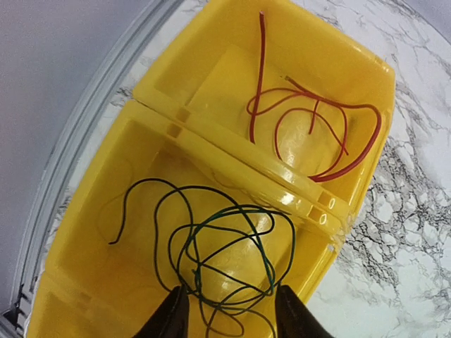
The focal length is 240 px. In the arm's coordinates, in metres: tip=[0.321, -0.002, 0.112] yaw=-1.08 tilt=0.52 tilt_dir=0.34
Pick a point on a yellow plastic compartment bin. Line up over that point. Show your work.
Yellow plastic compartment bin: at (239, 160)
Going straight down, the gripper lands at: (222, 248)
Gap right in the image ≈ 0.007 m
Gap up in the image ≈ 0.062 m
Image right, in the arm's axes = (cos(yaw), sin(yaw)) = (cos(-1.08), sin(-1.08)) = (0.471, -0.882)
Image up, in the arm's axes = (-sin(yaw), cos(yaw)) = (0.882, 0.471)
Move = gap right × image right + gap up × image up = 0.007 × (0.471, -0.882) + 0.062 × (0.882, 0.471) = (0.058, 0.023) m
Goal = tip + move = (0.321, -0.002) + (0.058, 0.023) = (0.379, 0.021) m
Distance to move = √(0.058² + 0.023²) = 0.062 m
Lined up before moving (within 0.02 m)? 0.062 ≥ 0.02, so no
